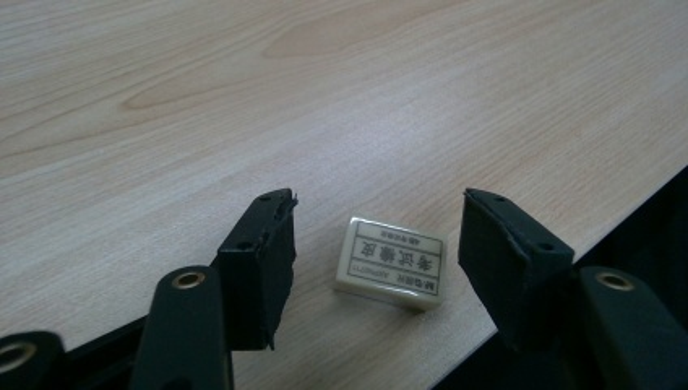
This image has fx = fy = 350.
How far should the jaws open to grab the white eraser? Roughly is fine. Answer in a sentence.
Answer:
The breadth of the white eraser is about 23 mm.
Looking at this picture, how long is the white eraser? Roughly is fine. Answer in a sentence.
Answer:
The true length of the white eraser, not its pixel size, is 33 mm.
